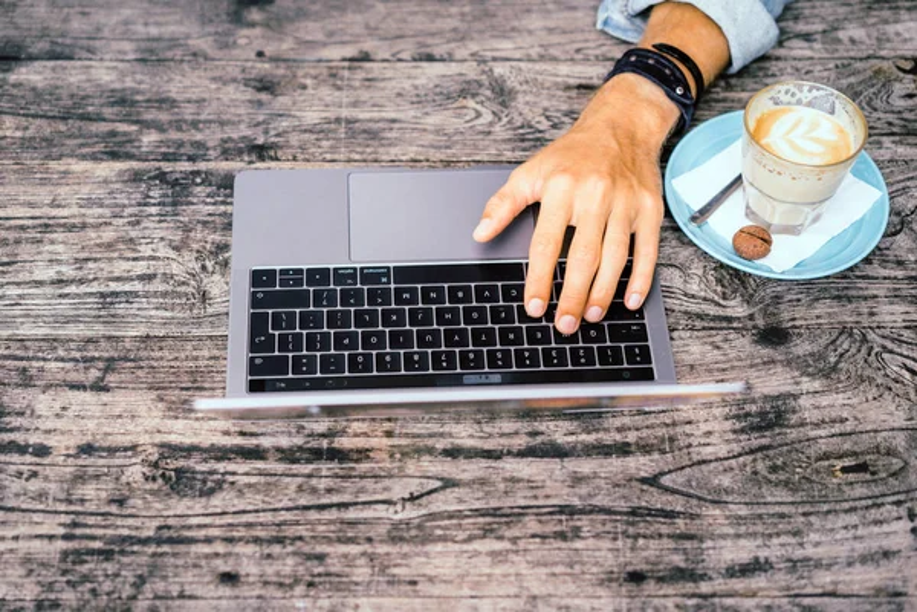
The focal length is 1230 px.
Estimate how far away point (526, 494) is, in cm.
78.0
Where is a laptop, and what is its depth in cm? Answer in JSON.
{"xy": [414, 305], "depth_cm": 82.0}
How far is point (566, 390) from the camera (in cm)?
79.6
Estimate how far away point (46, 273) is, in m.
0.849
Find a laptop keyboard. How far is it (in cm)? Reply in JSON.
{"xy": [425, 329], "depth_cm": 81.2}
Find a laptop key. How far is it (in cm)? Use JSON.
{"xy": [460, 273], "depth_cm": 83.3}
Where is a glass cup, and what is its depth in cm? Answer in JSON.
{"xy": [797, 152], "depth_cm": 84.8}
